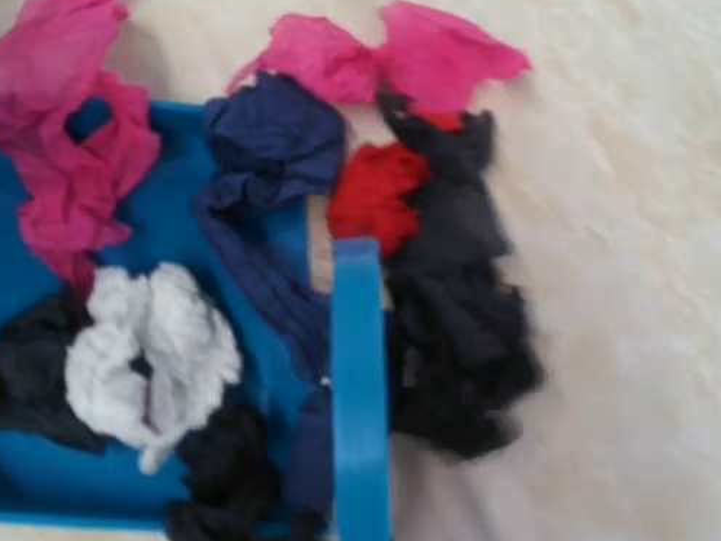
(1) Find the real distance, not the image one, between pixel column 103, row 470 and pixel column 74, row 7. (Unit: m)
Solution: 0.130
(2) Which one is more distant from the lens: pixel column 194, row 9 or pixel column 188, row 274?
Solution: pixel column 194, row 9
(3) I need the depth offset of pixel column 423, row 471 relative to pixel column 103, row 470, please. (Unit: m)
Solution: 0.029
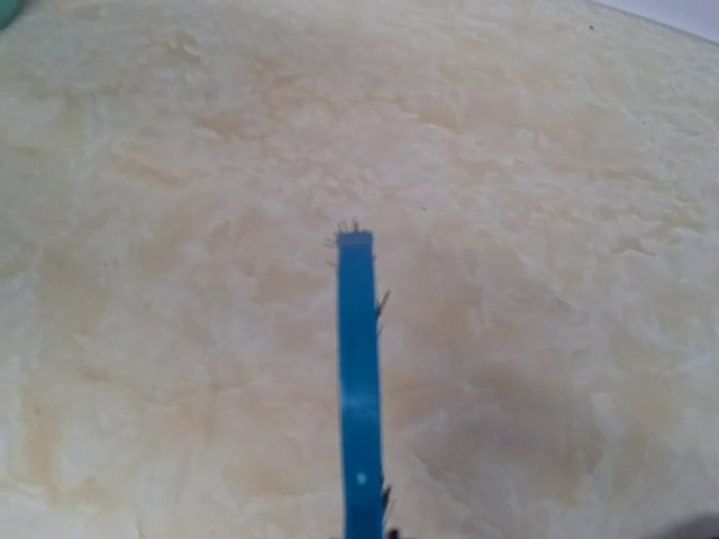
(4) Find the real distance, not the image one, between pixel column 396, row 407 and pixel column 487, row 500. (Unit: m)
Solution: 0.059
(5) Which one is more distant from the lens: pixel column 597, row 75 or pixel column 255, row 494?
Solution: pixel column 597, row 75
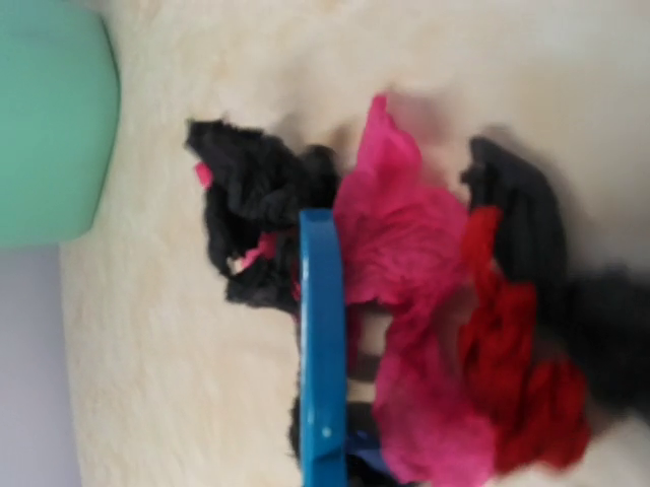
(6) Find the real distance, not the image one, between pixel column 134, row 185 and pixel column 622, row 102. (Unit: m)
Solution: 0.304
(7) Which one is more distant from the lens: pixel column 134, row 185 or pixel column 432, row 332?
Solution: pixel column 134, row 185
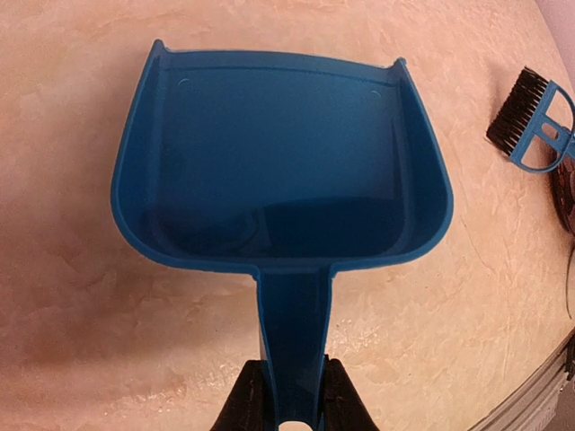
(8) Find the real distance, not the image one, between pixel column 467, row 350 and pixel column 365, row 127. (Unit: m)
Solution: 0.212
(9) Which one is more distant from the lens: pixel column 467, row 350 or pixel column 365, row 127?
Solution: pixel column 467, row 350
